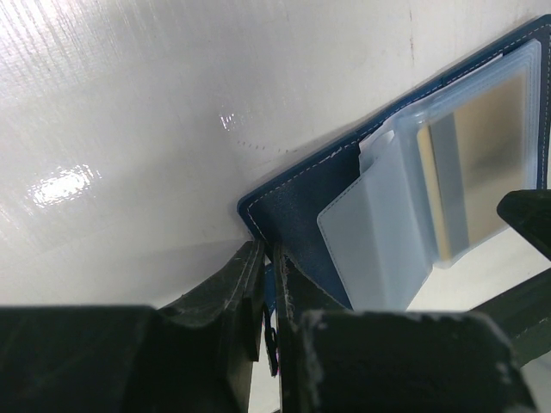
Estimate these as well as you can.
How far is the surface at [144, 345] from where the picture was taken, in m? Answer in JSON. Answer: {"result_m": 0.034}
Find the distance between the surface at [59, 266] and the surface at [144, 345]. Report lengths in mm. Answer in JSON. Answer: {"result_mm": 116}
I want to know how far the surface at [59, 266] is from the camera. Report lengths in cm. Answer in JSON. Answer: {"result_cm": 12.6}
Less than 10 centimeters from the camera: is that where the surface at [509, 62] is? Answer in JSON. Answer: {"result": false}
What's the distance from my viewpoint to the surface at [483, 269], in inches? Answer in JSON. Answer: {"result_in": 8.9}
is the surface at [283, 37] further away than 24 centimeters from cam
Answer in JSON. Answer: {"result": false}
